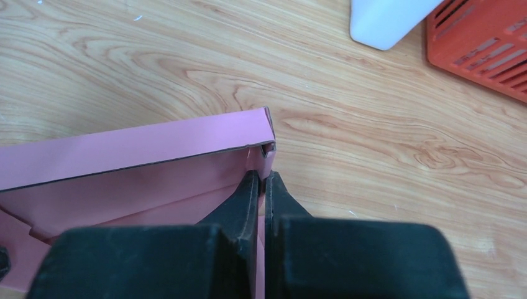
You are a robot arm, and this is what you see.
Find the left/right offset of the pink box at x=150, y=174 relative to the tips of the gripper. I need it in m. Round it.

For the pink box at x=150, y=174: 0.05 meters to the left.

